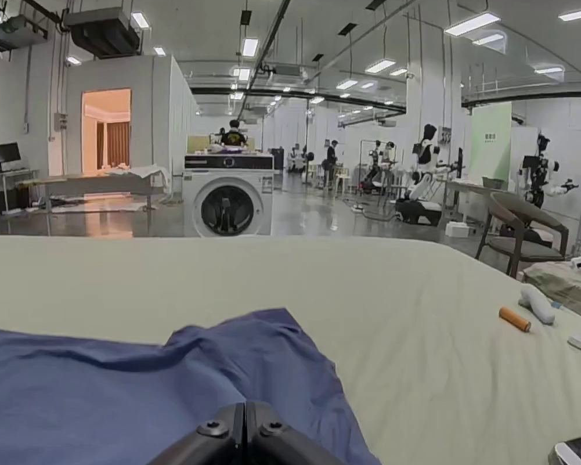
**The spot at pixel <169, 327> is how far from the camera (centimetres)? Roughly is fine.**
The depth is 46 centimetres.

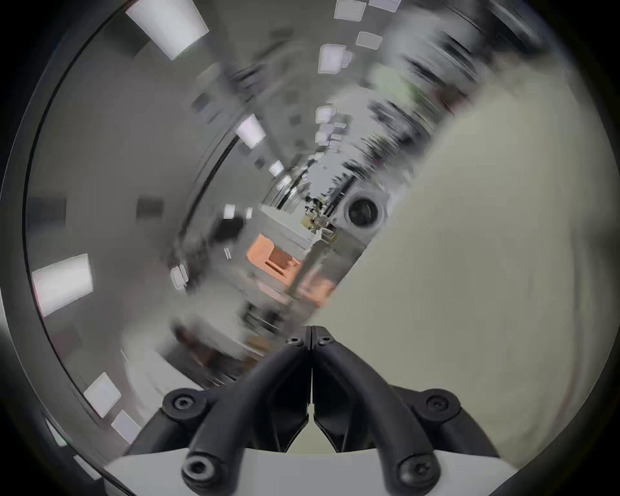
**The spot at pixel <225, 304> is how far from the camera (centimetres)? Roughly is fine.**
The depth is 590 centimetres.

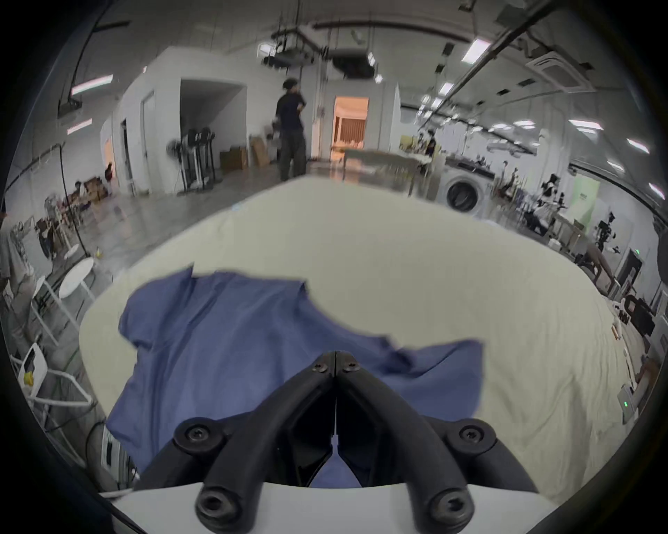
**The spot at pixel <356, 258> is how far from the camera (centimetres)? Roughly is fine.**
The depth is 41 centimetres.

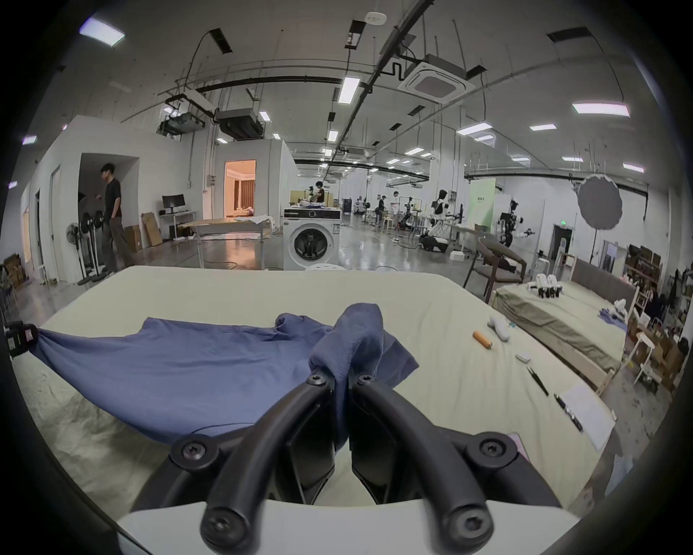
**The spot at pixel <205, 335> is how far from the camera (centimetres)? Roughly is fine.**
The depth is 45 centimetres.

